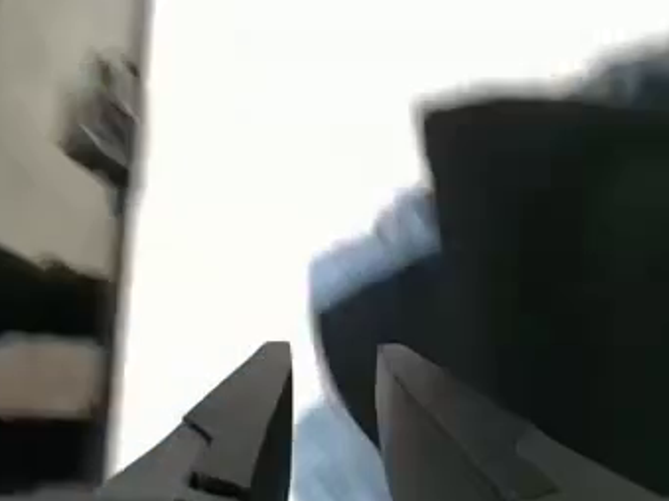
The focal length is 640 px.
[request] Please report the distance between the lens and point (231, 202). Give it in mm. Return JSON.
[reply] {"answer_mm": 394}
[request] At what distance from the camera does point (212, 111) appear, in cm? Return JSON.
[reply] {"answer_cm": 43.2}
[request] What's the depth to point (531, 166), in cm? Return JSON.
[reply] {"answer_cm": 28.1}
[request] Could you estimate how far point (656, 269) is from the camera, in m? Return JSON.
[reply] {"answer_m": 0.256}
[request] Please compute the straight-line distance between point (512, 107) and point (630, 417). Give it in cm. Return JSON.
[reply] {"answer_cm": 13.8}
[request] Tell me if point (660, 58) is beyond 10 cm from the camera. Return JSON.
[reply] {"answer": true}
